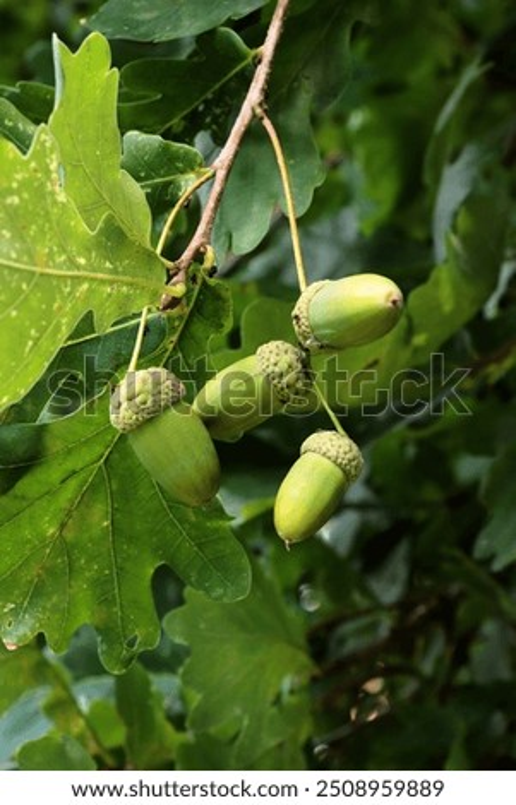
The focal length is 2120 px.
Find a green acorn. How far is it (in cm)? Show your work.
Pixel: (167, 434)
Edges: (127, 372), (208, 500)
Apparent size = √((208 - 127)² + (500 - 372)²) = 151 px
Actual size ≈ 2.9 cm
Depth = focal length · actual size / apparent size = 2120 · 2.9 / 151 = 40.7 cm
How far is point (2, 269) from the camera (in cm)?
39.1
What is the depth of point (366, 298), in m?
0.399
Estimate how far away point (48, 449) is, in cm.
44.7
